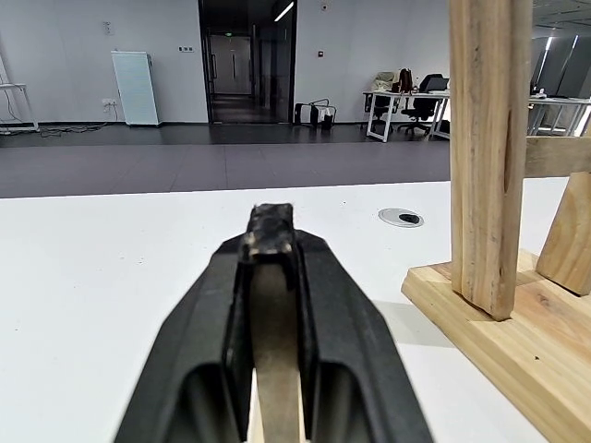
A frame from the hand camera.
nearest to cam (pixel <453, 306>|pixel <526, 32>): pixel <526, 32>
pixel <60, 400> z-depth (centimetres): 15.4
further back: pixel <470, 110> or pixel <522, 314>: pixel <522, 314>
camera depth of pixel <459, 51> (centimetres): 15.0
pixel <515, 88> depth (from camera) (centimetres): 13.8
real distance pixel <453, 306> to pixel <459, 51> (centimetres): 15.9
measured distance pixel <522, 314> to pixel <470, 110> (centimetres): 14.8
